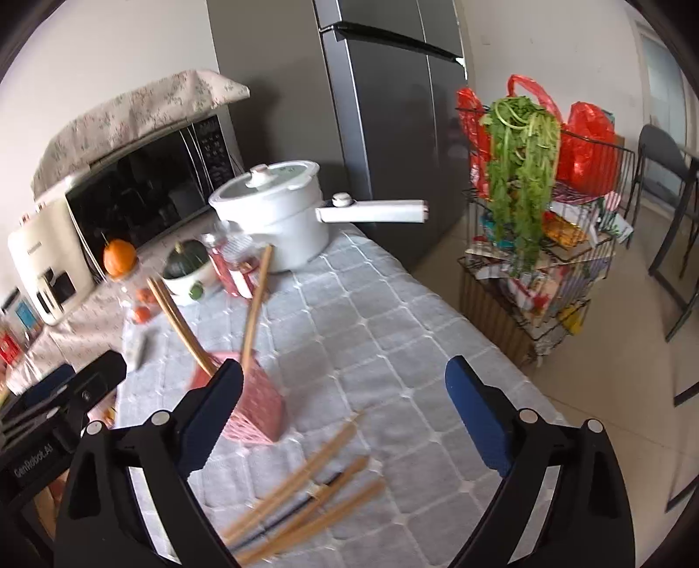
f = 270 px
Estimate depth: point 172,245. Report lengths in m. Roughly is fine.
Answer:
around 0.62 metres
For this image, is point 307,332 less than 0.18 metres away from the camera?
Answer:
no
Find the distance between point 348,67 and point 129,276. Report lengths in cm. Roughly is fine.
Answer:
around 65 centimetres
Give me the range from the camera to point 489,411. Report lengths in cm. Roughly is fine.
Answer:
around 7 centimetres
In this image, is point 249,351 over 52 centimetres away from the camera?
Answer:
no
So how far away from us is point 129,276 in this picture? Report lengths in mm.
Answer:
around 440 millimetres
